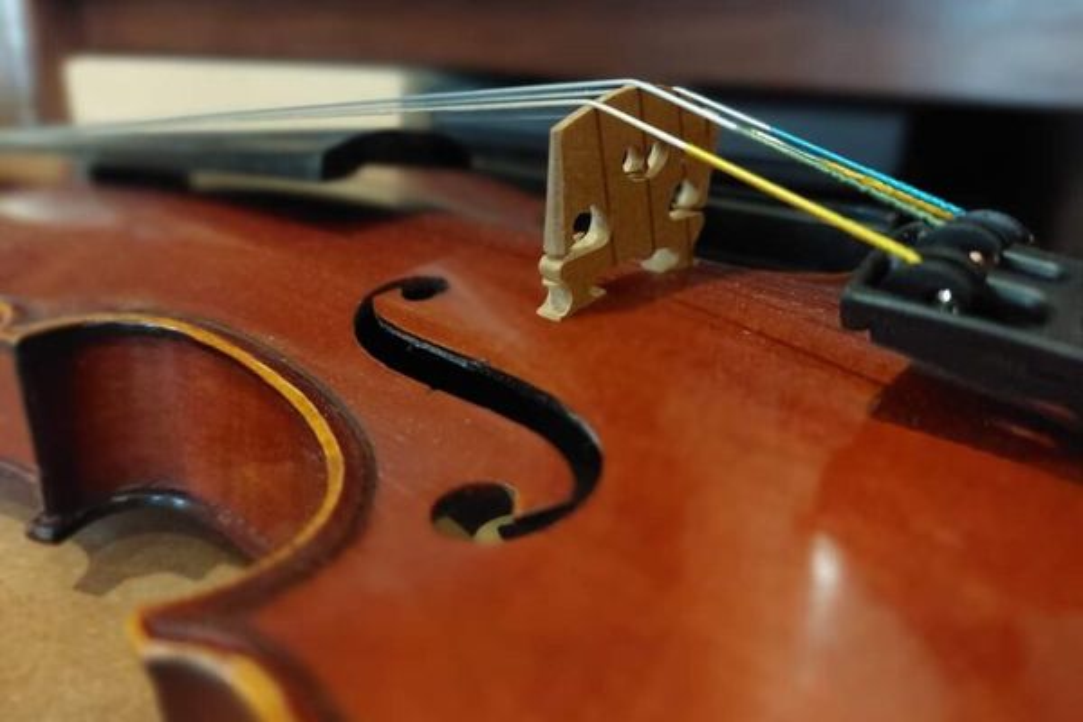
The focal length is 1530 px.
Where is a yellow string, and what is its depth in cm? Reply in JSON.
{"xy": [805, 206], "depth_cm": 19.6}
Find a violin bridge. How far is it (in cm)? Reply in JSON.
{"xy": [620, 197], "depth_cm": 22.1}
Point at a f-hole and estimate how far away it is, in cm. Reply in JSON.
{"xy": [493, 396], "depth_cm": 20.8}
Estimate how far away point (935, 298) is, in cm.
18.8
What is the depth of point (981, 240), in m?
0.194
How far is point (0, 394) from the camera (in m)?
0.234
